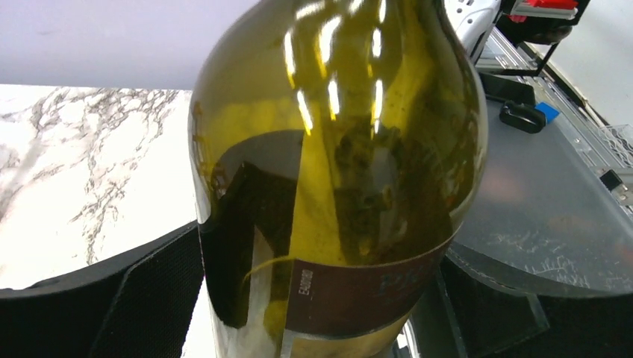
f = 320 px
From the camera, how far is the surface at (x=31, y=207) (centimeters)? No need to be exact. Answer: Around 43 centimeters
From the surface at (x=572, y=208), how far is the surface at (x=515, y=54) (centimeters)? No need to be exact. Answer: Around 52 centimeters
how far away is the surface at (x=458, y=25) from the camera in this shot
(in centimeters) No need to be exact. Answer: Around 38 centimeters
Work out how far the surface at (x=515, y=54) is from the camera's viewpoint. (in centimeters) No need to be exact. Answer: Around 87 centimeters
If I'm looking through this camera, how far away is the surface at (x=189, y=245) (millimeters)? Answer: Around 121 millimeters
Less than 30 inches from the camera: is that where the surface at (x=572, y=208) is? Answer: Yep
